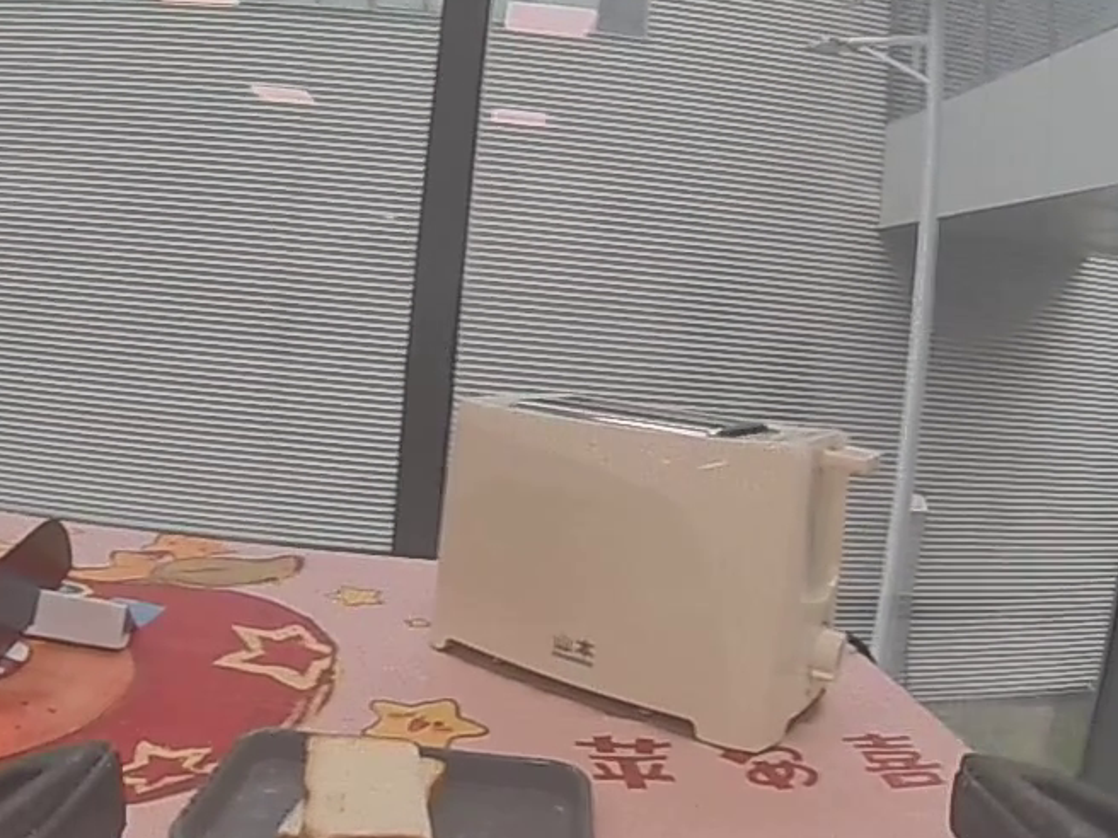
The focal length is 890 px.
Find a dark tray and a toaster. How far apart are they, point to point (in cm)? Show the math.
Dark tray: pixel (505, 816), depth ≈ 35.2 cm
Toaster: pixel (653, 562), depth ≈ 46.5 cm
Difference in the image plane ≈ 11.3 cm
Depth difference = 46.5 - 35.2 = 11.3 cm
Straight-line distance = √(difference in the image plane² + depth difference²) = √(11.3² + 11.3²) = 16.0 cm
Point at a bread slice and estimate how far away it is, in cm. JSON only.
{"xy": [368, 789], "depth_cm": 32.7}
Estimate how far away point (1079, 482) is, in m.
1.593
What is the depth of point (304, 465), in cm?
149.0
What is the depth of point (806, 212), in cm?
151.7
